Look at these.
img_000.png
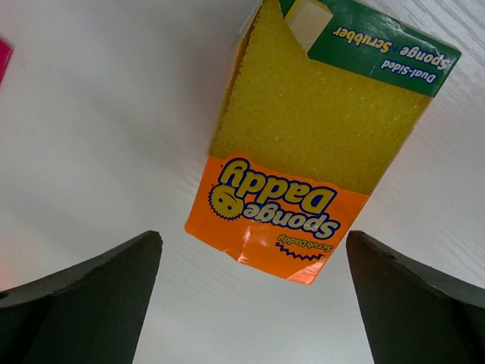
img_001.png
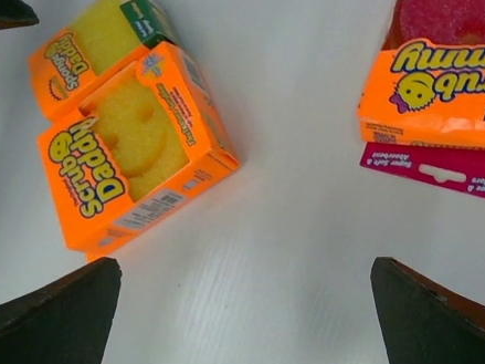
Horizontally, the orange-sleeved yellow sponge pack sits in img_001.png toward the left.
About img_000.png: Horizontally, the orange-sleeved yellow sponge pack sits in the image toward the right.
